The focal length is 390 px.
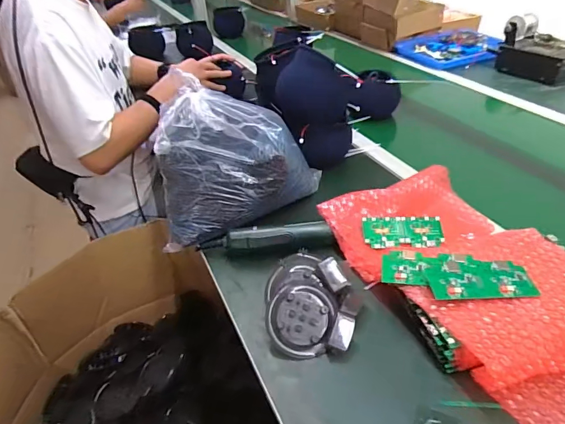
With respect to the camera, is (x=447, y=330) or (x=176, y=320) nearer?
(x=447, y=330)

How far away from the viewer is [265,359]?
466mm

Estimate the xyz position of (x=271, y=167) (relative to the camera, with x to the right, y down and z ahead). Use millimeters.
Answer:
(-18, -69, 605)

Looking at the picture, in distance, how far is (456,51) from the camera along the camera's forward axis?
1.290 metres

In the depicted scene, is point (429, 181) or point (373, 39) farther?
point (373, 39)

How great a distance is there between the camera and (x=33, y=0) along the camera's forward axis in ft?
2.440

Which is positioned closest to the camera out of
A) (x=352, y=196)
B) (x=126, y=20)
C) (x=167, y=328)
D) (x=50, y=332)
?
(x=352, y=196)

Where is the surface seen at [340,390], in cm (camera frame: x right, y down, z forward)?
(6.6, 20.1, 44.3)

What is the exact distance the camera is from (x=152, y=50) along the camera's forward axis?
1476 millimetres

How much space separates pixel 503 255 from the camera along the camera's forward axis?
19.24 inches

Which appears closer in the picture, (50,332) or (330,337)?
(330,337)

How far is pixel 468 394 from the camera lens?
1.376 ft

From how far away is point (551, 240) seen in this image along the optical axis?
0.518 m

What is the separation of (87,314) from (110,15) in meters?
1.638

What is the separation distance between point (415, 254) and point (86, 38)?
0.807 m

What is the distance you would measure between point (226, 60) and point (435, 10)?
76.7cm

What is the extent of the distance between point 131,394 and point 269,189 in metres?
0.624

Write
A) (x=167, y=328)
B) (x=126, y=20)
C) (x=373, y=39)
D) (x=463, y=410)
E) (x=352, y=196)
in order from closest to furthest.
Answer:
1. (x=463, y=410)
2. (x=352, y=196)
3. (x=167, y=328)
4. (x=373, y=39)
5. (x=126, y=20)

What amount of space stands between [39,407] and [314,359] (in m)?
0.752

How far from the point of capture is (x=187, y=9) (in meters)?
2.562

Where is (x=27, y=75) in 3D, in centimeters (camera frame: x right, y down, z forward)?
(-49.2, -26.2, 75.6)

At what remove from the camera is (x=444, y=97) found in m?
1.248

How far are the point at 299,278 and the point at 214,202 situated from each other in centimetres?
19.6
